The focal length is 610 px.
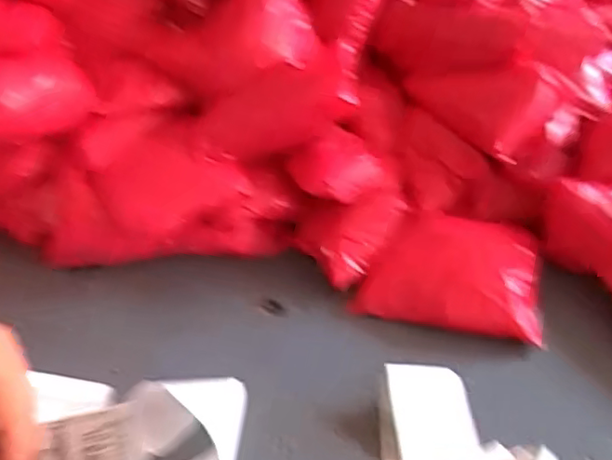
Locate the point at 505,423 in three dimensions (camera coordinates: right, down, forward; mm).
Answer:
(209, 202, 639)

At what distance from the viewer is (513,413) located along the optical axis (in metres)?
0.64

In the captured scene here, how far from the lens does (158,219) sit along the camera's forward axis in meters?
0.81

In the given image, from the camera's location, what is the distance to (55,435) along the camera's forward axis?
11.48 inches

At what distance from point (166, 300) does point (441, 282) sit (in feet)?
1.11

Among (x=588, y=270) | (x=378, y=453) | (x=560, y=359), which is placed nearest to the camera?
(x=378, y=453)

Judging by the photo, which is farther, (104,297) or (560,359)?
(104,297)

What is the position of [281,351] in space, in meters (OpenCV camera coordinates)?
(-0.029, 0.141, 0.710)

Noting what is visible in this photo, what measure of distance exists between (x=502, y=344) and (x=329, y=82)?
1.213ft

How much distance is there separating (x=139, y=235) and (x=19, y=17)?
0.31m

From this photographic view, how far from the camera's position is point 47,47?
30.13 inches

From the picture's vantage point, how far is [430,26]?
868 millimetres

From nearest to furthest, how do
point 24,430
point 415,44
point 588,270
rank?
1. point 24,430
2. point 588,270
3. point 415,44

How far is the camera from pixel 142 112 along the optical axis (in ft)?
2.72

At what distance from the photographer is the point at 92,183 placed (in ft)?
2.64

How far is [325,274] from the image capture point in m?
0.79

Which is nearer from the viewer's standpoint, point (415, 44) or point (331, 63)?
point (331, 63)

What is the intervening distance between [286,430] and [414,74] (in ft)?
1.95

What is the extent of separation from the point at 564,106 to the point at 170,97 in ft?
1.71

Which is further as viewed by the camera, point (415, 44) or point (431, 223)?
point (415, 44)

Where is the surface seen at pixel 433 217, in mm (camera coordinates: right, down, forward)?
(167, -16, 798)

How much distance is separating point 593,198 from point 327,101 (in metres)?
0.34

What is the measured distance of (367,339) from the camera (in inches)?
28.03
